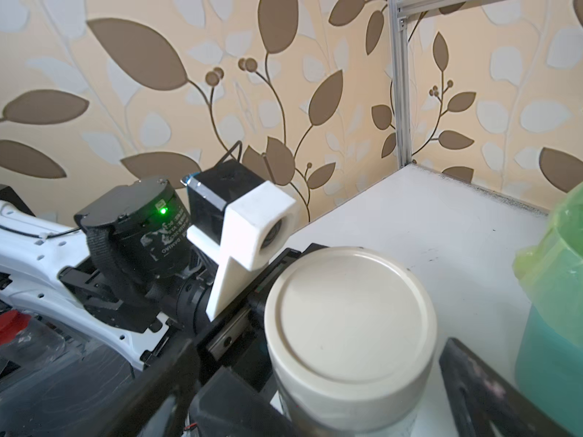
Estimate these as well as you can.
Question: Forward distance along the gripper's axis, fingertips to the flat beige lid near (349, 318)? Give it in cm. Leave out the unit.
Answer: 2.0

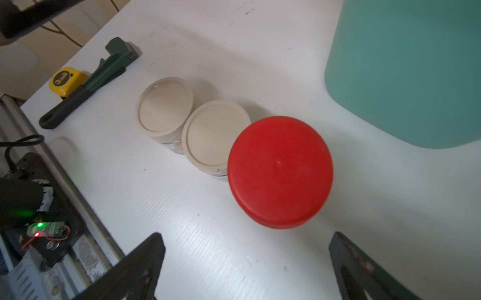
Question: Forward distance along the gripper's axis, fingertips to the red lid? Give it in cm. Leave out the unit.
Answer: 3.9

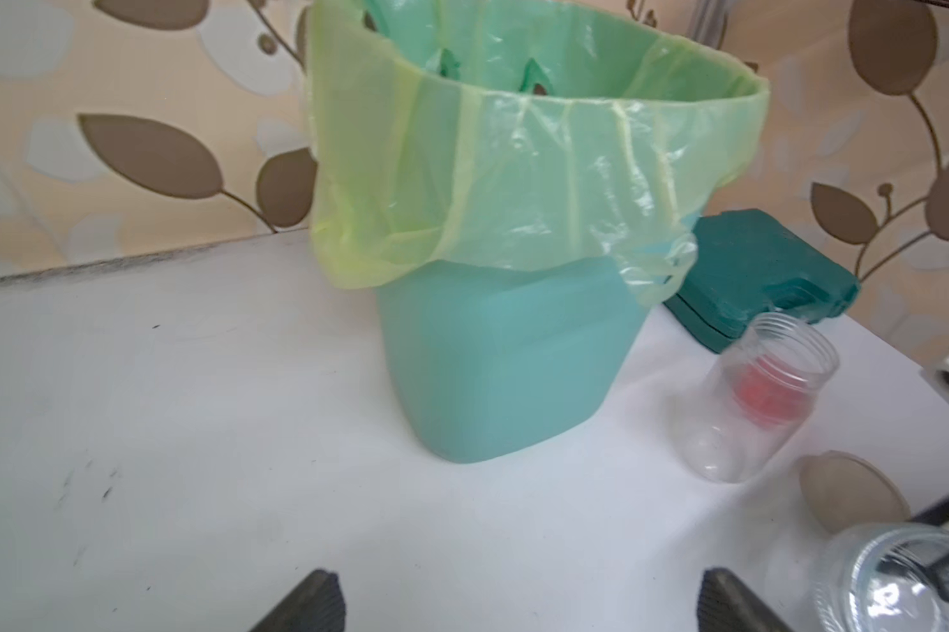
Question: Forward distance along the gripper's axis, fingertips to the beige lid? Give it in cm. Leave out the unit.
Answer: 21.3

